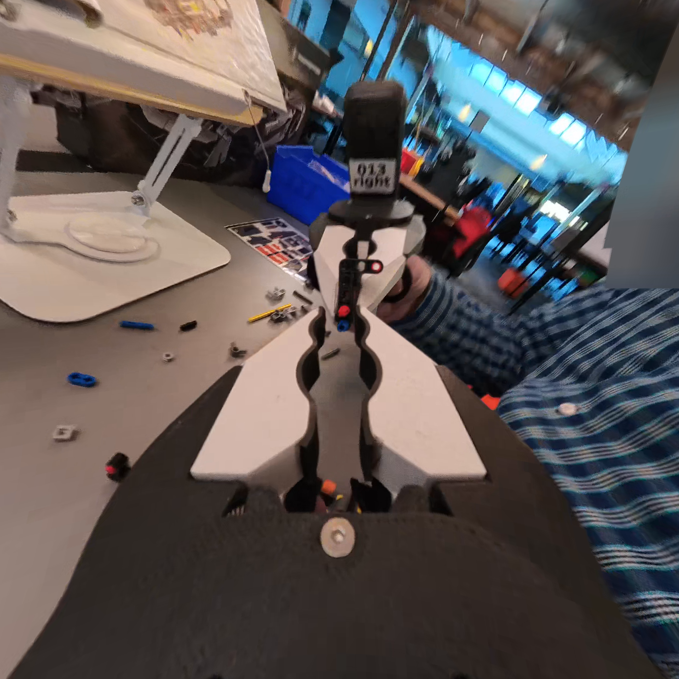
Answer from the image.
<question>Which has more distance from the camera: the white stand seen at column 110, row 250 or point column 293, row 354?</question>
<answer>The white stand seen at column 110, row 250.</answer>
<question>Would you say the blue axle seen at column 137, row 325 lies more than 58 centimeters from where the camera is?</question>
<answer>No.</answer>
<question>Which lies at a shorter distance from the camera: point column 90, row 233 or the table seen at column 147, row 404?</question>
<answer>The table seen at column 147, row 404.</answer>
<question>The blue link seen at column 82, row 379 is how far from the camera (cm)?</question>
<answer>Approx. 20.1 centimeters.</answer>
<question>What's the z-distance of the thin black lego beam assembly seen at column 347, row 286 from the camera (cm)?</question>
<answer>Approx. 15.3 centimeters.</answer>
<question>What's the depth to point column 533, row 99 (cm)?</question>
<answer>Approx. 477.0 centimeters.</answer>
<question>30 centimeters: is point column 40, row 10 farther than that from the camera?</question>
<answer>No.</answer>
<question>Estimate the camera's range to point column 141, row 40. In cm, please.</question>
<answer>Approx. 19.6 centimeters.</answer>
